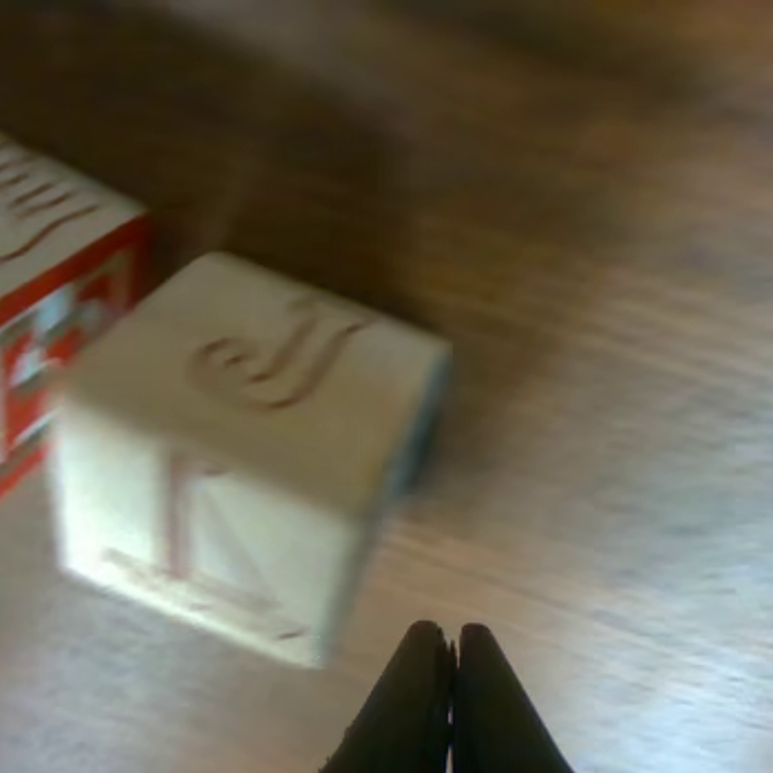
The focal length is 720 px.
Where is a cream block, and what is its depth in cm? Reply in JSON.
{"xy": [244, 409], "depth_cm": 6.6}
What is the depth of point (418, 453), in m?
0.096
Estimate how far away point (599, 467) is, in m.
0.090
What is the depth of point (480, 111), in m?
0.069
